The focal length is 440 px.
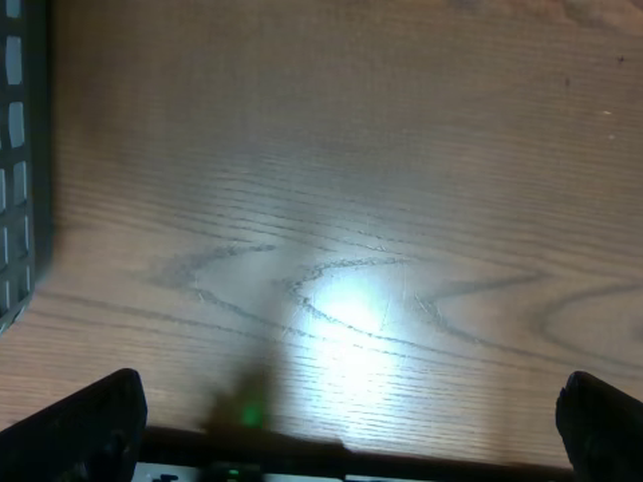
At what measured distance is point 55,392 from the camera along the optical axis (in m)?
0.401

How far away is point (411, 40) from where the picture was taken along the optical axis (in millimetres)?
288

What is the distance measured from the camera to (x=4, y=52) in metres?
0.249

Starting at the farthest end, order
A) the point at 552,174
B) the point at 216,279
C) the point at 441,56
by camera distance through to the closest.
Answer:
the point at 216,279
the point at 552,174
the point at 441,56

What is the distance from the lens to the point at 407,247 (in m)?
0.337

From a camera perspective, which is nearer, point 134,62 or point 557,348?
point 134,62

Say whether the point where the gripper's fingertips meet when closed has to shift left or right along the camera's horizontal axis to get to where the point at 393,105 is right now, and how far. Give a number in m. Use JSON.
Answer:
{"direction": "right", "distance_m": 0.045}

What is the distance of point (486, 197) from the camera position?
1.052ft

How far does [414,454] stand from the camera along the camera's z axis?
1.334 ft

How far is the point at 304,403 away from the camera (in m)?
0.392

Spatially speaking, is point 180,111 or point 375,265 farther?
point 375,265

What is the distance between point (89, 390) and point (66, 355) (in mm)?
357

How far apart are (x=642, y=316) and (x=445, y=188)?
207mm

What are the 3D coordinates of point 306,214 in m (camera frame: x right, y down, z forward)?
(-0.011, -0.020, 0.333)

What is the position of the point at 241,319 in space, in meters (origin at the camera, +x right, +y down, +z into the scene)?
(-0.065, 0.065, 0.366)

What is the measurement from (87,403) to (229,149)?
0.846 ft

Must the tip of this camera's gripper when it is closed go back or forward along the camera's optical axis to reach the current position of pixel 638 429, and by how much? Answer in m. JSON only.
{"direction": "back", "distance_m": 0.028}

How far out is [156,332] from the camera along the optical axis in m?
0.375

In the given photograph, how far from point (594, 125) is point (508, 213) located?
0.281 ft

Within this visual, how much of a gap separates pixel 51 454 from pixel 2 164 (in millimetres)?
249

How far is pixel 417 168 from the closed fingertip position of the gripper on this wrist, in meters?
0.247

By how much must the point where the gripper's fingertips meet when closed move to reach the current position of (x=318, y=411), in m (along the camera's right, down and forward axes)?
(-0.008, 0.121, 0.299)

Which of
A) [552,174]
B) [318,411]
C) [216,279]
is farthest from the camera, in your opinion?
[318,411]

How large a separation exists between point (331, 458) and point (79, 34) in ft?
1.320

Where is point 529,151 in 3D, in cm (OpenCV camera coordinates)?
(15.2, -6.5, 30.7)

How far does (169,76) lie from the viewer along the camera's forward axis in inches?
12.02
